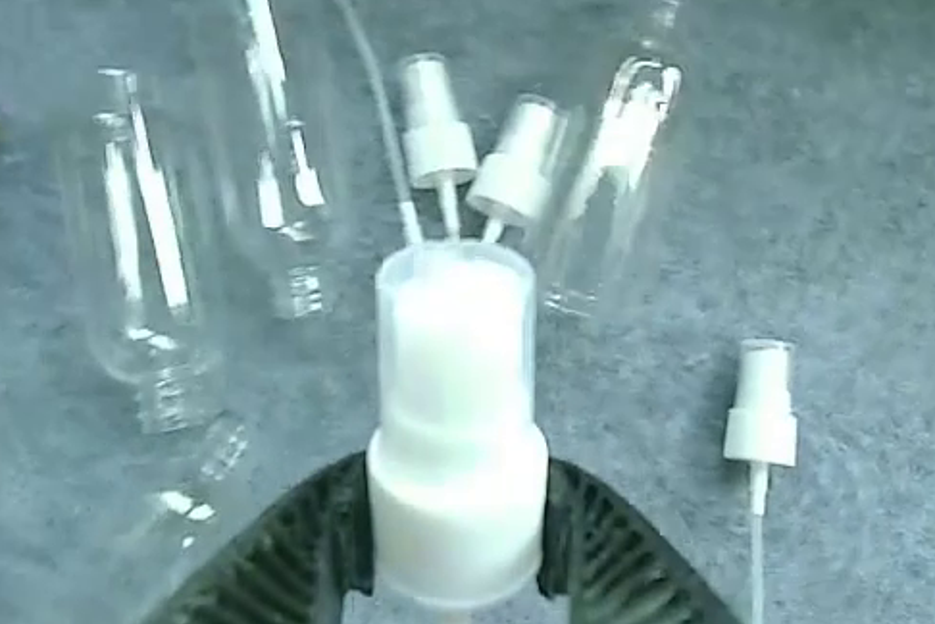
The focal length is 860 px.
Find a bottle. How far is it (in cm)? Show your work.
Location: (135, 199)
Edge pixels: (117, 70), (164, 431)
Span in the image = sqrt((164 - 117)**2 + (431 - 70)**2) = 364 px
Actual span ~ 12.2 cm
Distance from the camera = focal length * actual span / span in the image = 860 * 12.2 / 364 = 28.8 cm
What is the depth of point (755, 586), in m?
0.297
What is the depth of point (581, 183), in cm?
30.2
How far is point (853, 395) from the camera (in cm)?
30.4
